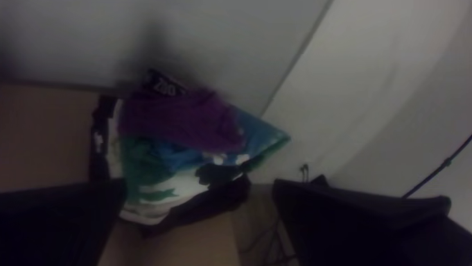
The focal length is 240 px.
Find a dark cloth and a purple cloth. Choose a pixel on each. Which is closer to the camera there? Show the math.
Dark cloth: at (221, 200), depth ~ 43.5 cm
Purple cloth: at (188, 119), depth ~ 39.0 cm
Compare the depths: 39.0 < 43.5
Closer: purple cloth
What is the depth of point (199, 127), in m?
0.384
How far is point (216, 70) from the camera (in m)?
0.796
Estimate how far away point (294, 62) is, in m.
0.807
